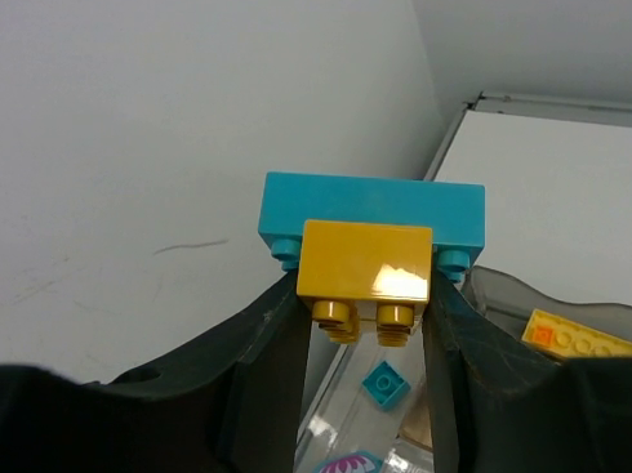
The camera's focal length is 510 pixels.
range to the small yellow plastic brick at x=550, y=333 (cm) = 42.5
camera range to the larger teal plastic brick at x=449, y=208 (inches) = 5.4
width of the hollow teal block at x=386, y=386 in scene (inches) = 1.4
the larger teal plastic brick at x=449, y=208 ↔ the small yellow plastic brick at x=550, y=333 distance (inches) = 12.9
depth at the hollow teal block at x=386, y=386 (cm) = 45.8
